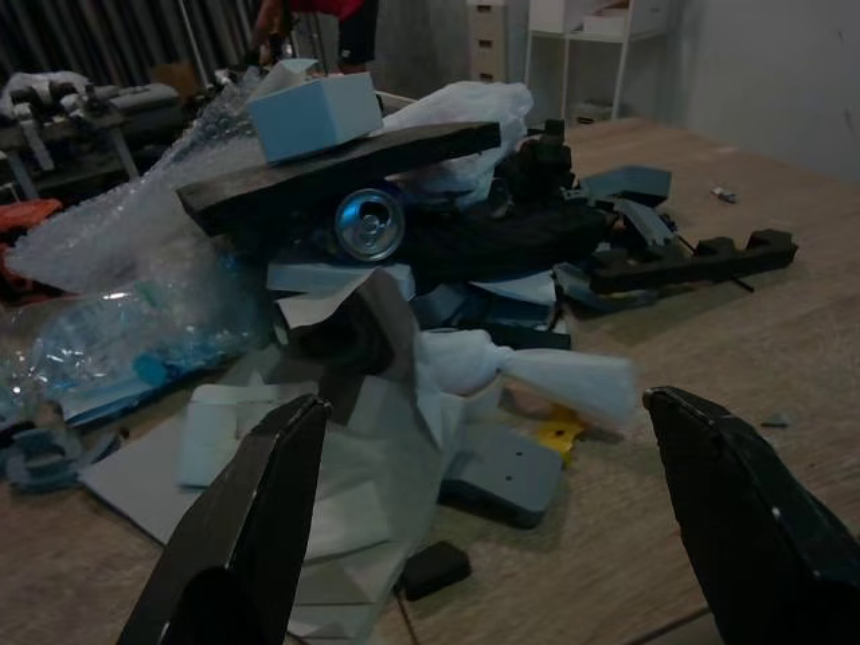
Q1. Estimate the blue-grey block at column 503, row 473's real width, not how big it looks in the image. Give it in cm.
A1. 5.5 cm

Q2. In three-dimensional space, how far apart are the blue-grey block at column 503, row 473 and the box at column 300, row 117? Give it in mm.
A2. 301 mm

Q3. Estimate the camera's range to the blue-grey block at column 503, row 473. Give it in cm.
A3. 30.2 cm

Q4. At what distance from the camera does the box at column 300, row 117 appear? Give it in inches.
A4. 16.6 in

